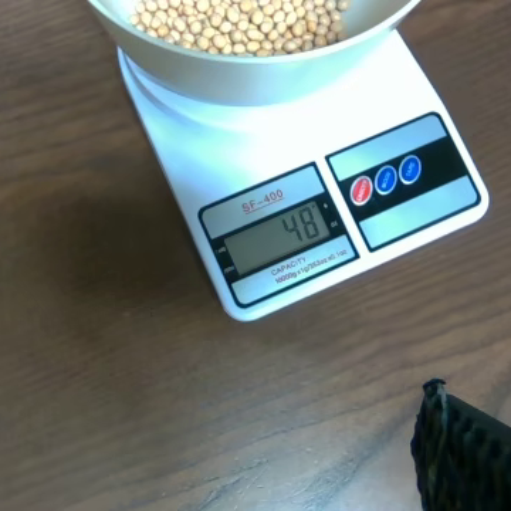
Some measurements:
How far off is the grey display from whoever took this picture?
23.5 centimeters.
How far off is the scale from whoever took this picture?
23.8 centimeters.
How far off is the blue MODE button at 409,169 from whoever took this picture?
24.0 centimeters.
width of the grey display?
2.0 centimeters.
